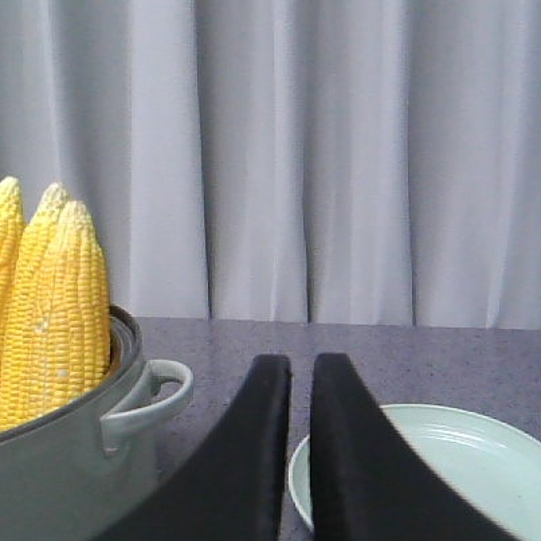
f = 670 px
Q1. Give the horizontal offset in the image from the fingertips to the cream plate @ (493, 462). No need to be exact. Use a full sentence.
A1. Compared with the fingertips, the cream plate @ (493, 462) sits off to the side by 0.15 metres to the right.

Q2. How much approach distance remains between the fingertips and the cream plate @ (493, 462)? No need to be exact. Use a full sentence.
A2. Ignoring sideways offset, the cream plate @ (493, 462) is ahead of the fingertips along the approach axis by 0.31 metres.

